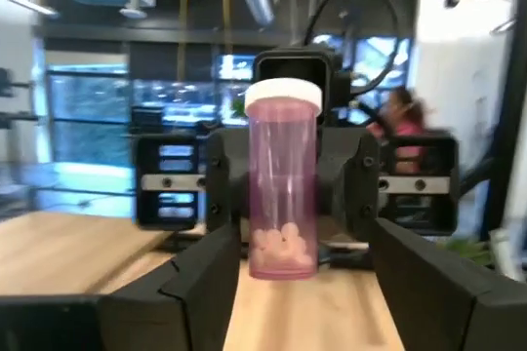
Lateral offset, tool tip to the pink medicine bottle @ (282, 185)? Tell me briefly.

Something like 0.8 cm to the left.

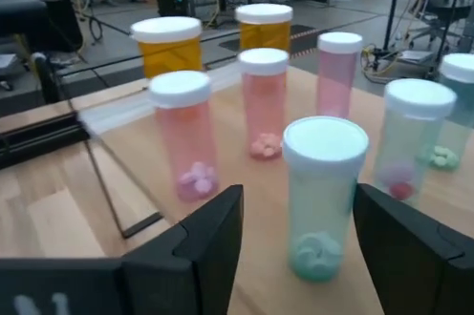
Lateral offset, tool tip to the teal bottle? Tell me briefly.

Something like 0.6 cm to the right.

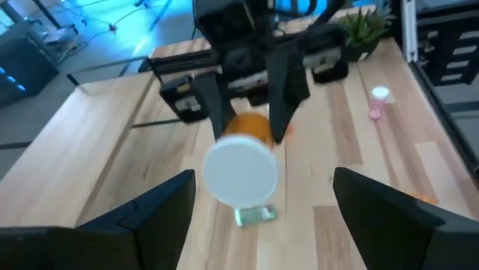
Lateral offset, tool tip to the white disc @ (241, 172)? Tell me briefly.

Something like 1.1 cm to the left.

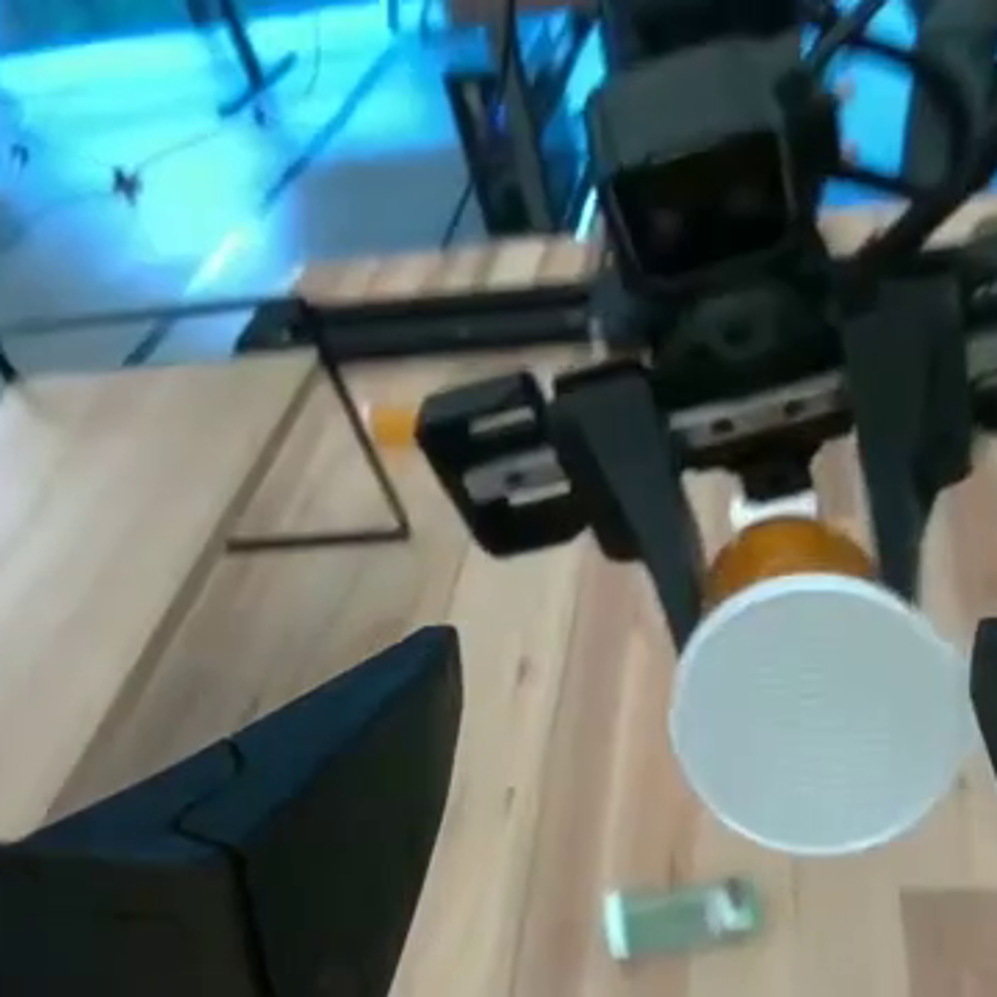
Lateral offset, tool tip to the wide white cap? Tell me briefly.

Something like 1.8 cm to the right.

